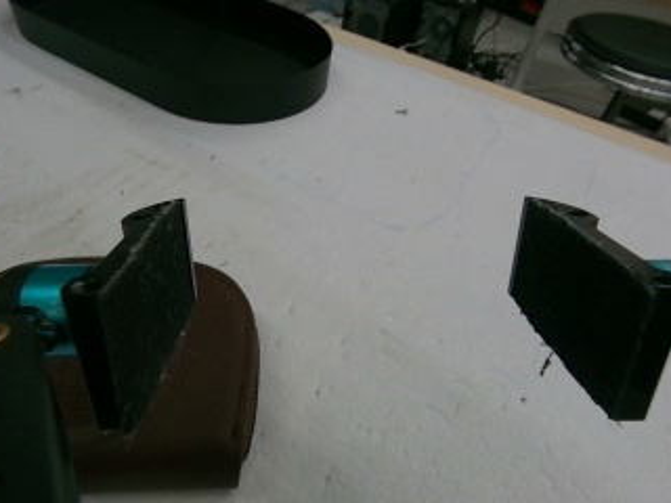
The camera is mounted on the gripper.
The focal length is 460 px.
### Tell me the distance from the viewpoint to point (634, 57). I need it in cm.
79.6 centimeters

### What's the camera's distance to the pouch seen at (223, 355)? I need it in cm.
15.7 centimeters

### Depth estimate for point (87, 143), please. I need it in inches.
10.8 inches

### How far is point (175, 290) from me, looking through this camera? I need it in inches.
3.9 inches

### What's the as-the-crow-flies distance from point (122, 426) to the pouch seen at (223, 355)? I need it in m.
0.083 meters

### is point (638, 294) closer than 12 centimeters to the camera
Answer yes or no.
Yes

